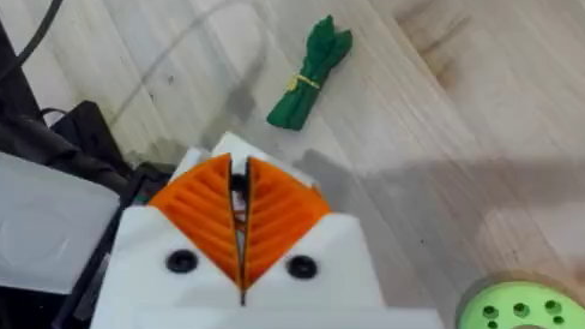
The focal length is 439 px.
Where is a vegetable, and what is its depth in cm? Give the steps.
Position in the image: (313, 73)
Edge pixels: (276, 126), (336, 30)
Span in pixels = √((336 - 276)² + (126 - 30)²) = 113 px
True span ≈ 9.2 cm
Distance from the camera = focal length × true span / span in pixels = 439 × 9.2 / 113 = 35.7 cm
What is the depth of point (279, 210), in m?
0.168
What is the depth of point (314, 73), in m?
0.366
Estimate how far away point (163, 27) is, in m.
0.440
